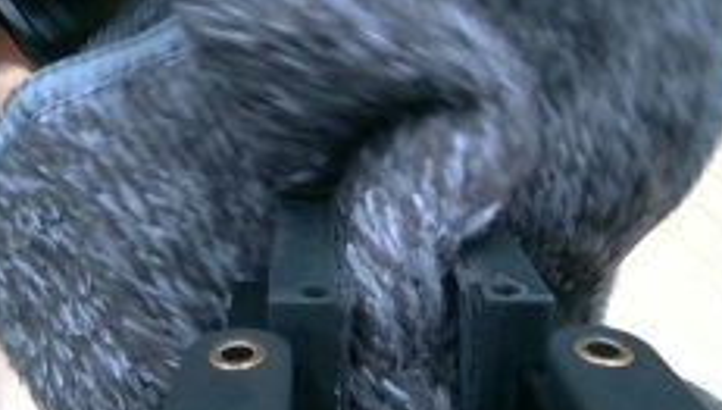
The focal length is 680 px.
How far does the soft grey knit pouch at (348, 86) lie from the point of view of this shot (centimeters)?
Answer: 7.9 centimeters
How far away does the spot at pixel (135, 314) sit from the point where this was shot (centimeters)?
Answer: 8.7 centimeters
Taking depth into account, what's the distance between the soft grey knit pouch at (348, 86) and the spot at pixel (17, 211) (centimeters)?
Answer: 4.4 centimeters
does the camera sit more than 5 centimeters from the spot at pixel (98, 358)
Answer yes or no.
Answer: yes
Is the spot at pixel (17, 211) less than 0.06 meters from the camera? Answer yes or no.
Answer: no
